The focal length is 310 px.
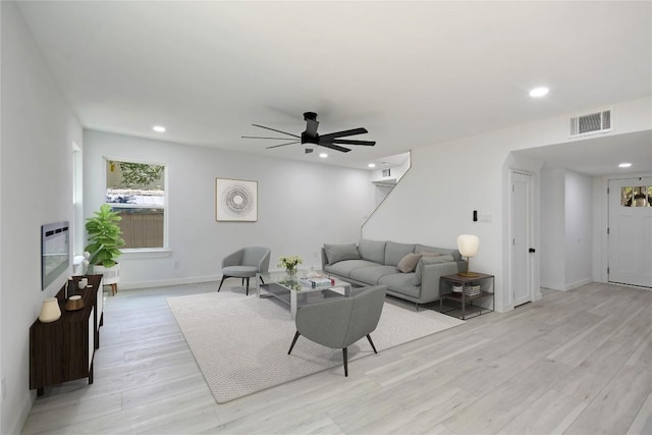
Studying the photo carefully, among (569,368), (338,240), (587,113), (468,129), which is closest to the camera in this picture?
(569,368)

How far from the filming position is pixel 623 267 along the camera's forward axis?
19.9 feet

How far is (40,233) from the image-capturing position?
2.44 meters

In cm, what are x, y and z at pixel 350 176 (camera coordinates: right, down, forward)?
(67, -109, 820)

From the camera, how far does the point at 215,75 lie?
2887mm

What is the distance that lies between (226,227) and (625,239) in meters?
7.94

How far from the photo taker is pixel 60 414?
6.86 feet

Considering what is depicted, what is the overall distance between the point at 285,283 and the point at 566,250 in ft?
17.0

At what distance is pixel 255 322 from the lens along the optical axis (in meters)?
3.81

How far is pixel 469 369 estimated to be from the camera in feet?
8.95

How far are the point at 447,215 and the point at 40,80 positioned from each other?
17.1 ft

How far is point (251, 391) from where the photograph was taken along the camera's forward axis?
92.6 inches

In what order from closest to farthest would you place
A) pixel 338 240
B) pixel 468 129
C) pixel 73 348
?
1. pixel 73 348
2. pixel 468 129
3. pixel 338 240

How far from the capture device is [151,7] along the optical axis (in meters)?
1.93

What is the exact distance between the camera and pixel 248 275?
493 cm

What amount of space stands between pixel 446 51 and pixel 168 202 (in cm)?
521

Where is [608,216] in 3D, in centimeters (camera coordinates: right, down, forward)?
(579, -2, 629)

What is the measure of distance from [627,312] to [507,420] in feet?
12.7

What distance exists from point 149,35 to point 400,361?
3.38m

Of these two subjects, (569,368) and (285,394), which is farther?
(569,368)

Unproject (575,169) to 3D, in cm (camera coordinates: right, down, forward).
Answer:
(456, -88, 562)

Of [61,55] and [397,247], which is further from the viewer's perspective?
[397,247]

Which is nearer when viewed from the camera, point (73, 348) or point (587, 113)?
point (73, 348)
